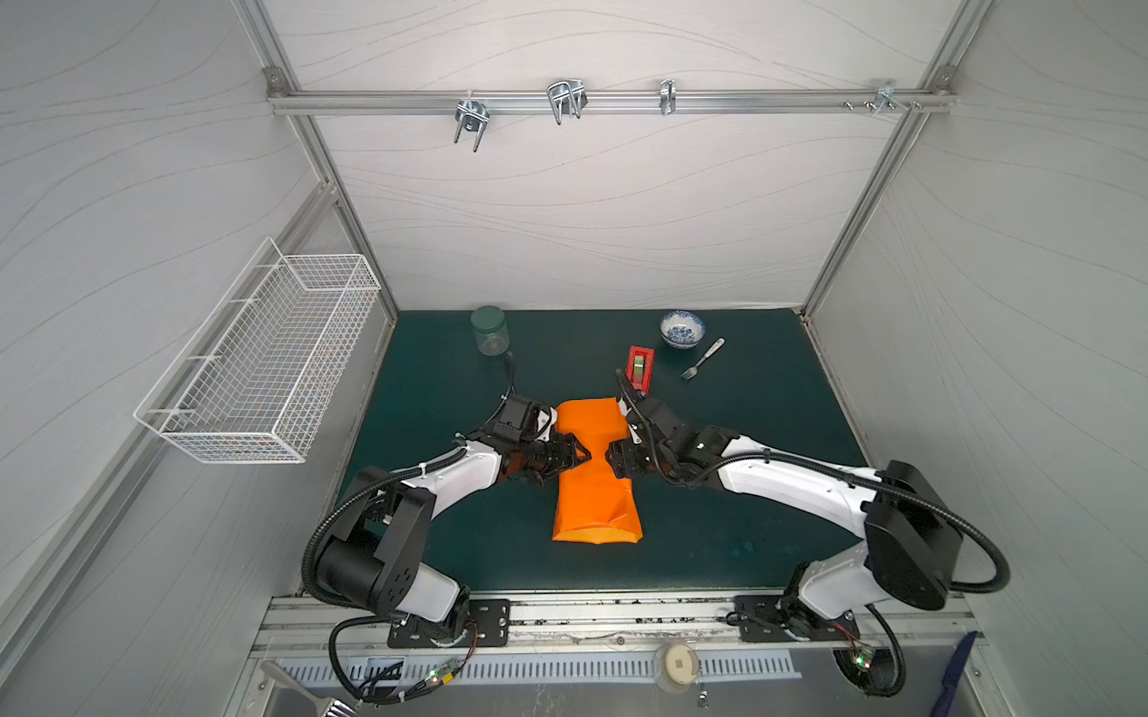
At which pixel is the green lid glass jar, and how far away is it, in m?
(489, 325), 1.074 m
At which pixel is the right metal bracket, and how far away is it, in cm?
(888, 95), 78.6 cm
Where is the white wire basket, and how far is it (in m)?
(258, 379), 0.700 m
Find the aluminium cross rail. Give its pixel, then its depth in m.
(861, 100), 0.819 m
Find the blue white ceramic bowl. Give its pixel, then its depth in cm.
(682, 329), 118.2 cm
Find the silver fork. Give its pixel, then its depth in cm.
(691, 373), 111.5 cm
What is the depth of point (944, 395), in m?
0.81
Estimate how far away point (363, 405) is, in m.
1.10
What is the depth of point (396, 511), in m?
0.49
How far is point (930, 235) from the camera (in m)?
0.85
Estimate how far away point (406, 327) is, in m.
1.24
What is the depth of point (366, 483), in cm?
47.0
